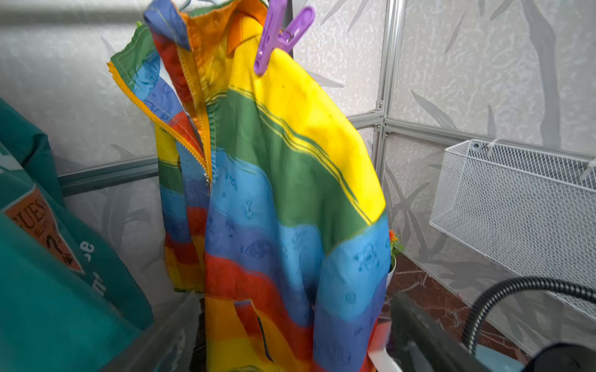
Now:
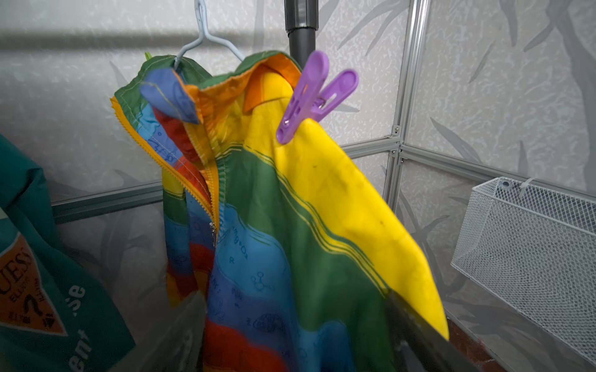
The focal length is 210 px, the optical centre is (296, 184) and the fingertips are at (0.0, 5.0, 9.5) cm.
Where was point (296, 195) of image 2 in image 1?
[271, 115]
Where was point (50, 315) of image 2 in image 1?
[69, 255]
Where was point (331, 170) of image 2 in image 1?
[295, 86]
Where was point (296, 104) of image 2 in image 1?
[266, 34]
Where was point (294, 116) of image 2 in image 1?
[265, 45]
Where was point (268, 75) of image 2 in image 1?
[246, 18]
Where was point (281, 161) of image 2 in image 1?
[258, 92]
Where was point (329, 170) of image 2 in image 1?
[294, 85]
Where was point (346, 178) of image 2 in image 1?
[305, 87]
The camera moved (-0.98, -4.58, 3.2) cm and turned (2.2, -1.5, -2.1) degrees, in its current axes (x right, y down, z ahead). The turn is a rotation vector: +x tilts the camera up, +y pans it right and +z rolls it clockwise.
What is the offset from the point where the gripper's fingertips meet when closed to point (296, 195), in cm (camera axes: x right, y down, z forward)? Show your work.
In image 1: (271, 115)
Lens distortion: small
With the camera's turn undone = (271, 115) rotated by (-2.2, 1.5, 2.1) degrees = (279, 123)
Shift in y = 123 - 195 = -72 px
Pixels from centre = 123 - 184 = -61 px
Depth = (focal length × move down - pixels from centre × move ahead) / shift = (210 × (-4.58) - (-61) × 3.2) / (-72) = (-961.8 - (-195.2)) / (-72) = -766.6 / (-72) = 10.6 cm
Right of the camera = (x - centre x) × depth / focal length = (296 - 296) × 10.6 / 210 = 0.0 cm
Down from the camera = (y - centre y) × depth / focal length = (195 - 184) × 10.6 / 210 = 0.6 cm
From the fingertips = (right, down, depth) - fingertips = (0.0, 0.6, 10.6) - (0.0, 5.0, 9.5) = (0.0, -4.4, 1.1) cm
Between the fingers? no
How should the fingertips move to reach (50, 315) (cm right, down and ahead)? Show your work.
In image 1: (69, 255)
Lens distortion: small
With the camera's turn undone = (69, 255) rotated by (-2.2, 1.5, 2.1) degrees = (75, 254)
Shift in y = 254 - 315 = -61 px
Pixels from centre = 254 - 184 = 70 px
Depth = (focal length × move down - pixels from centre × move ahead) / shift = (210 × (-4.58) - 70 × 3.2) / (-61) = (-961.8 - 224) / (-61) = -1185.8 / (-61) = 19.4 cm
Right of the camera ≈ -22.9 cm
Down from the camera ≈ 11.3 cm
From the fingertips = (right, down, depth) - fingertips = (-22.9, 11.3, 19.4) - (0.0, 5.0, 9.5) = (-22.9, 6.3, 9.9) cm
Between the fingers? no
